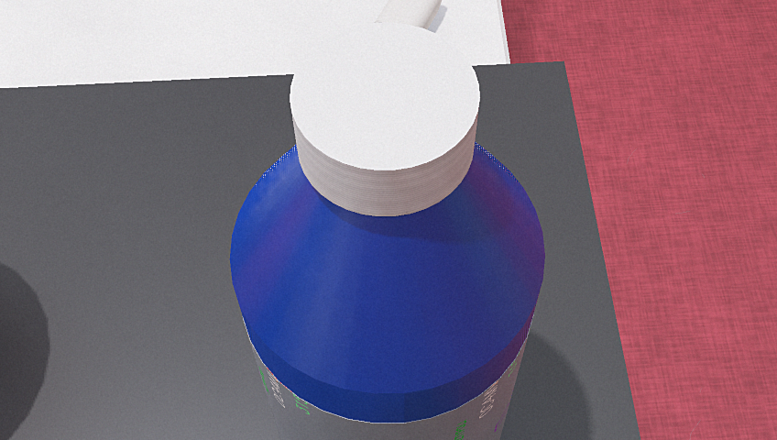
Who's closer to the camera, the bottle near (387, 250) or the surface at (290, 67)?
The bottle near (387, 250) and the surface at (290, 67) differ in depth, and the closer of them is the bottle near (387, 250).
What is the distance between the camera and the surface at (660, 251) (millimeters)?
Measured from the camera, the surface at (660, 251) is 1015 mm away.
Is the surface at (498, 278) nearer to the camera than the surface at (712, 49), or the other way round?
Of the surface at (712, 49) and the surface at (498, 278), the shallower in depth is the surface at (498, 278).
